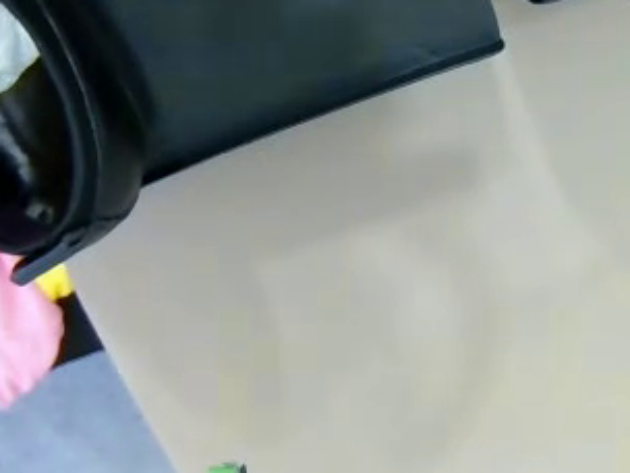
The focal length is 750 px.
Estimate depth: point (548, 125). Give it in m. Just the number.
0.350

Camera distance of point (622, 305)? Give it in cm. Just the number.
37.3

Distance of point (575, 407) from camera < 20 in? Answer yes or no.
Yes

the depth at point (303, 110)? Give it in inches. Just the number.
11.5

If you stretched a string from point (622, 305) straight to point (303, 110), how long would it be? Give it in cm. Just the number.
20.5

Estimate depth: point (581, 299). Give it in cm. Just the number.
37.4

